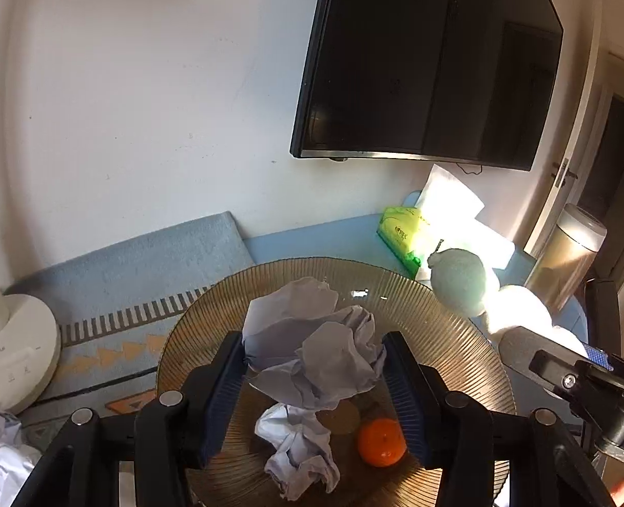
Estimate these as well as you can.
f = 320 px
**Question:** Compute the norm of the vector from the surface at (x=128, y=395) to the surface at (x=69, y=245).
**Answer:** Approximately 19.3 centimeters

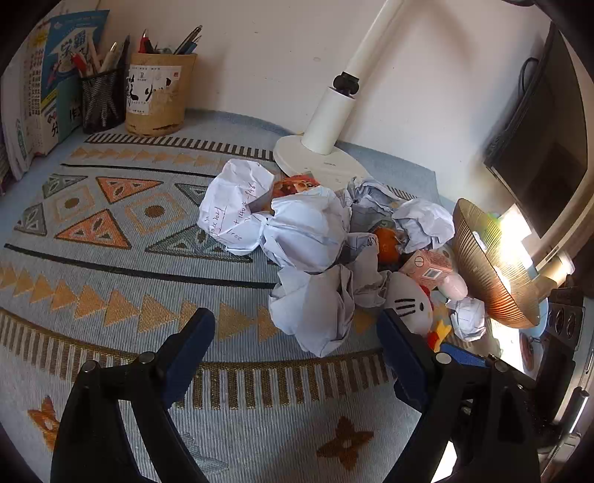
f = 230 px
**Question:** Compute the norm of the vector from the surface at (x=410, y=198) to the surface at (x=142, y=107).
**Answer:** Approximately 46.3 centimeters

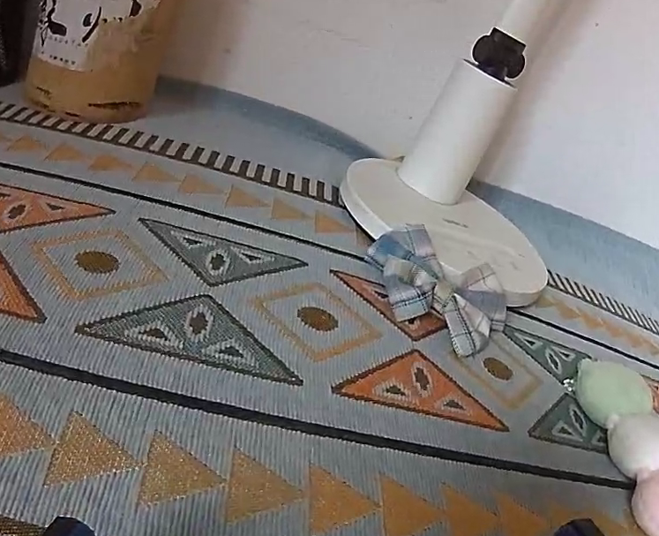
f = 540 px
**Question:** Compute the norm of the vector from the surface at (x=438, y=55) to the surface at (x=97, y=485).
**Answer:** Approximately 38.2 centimeters

